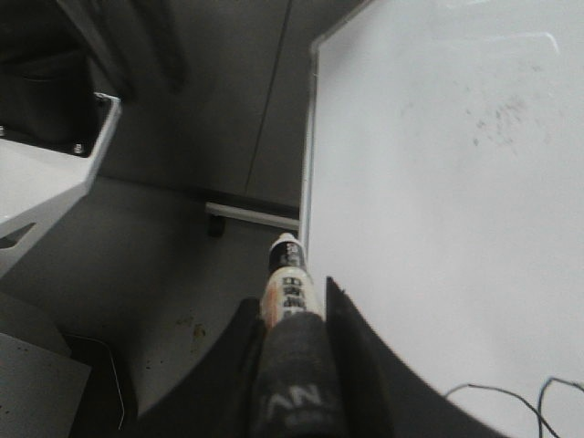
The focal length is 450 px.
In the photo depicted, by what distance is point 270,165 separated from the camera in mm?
1159

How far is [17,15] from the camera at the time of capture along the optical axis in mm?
300

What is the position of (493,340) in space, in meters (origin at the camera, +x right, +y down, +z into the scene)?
(0.151, 0.098, 0.336)

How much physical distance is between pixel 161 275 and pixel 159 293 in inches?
2.08

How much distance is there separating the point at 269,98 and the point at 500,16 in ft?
1.86

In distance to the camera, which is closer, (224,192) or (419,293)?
(419,293)

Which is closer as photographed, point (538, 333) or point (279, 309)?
point (279, 309)

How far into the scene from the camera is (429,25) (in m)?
0.51

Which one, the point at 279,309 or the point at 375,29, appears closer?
the point at 279,309

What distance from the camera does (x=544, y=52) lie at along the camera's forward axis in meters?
0.39

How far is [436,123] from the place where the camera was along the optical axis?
17.72 inches

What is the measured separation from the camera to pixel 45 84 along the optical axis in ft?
1.15

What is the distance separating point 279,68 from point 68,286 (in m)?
0.74

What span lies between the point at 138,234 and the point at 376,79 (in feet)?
2.97

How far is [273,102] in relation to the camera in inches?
37.81

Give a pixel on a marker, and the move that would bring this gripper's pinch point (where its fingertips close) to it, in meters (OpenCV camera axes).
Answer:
(287,284), offset (-0.003, -0.012, 0.003)

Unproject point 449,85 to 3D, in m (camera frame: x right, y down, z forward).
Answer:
(0.161, -0.124, 0.455)

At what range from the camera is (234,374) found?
7.6cm
